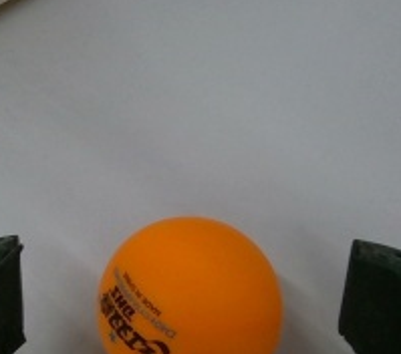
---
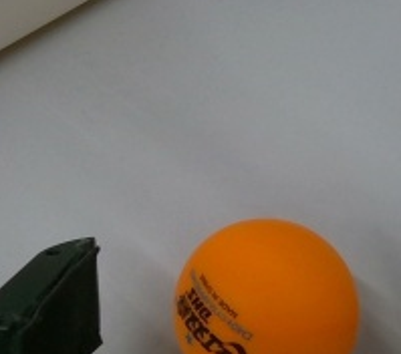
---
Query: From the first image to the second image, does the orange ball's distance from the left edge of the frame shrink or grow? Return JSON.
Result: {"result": "grow"}
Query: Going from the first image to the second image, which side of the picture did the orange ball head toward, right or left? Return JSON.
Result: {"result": "right"}
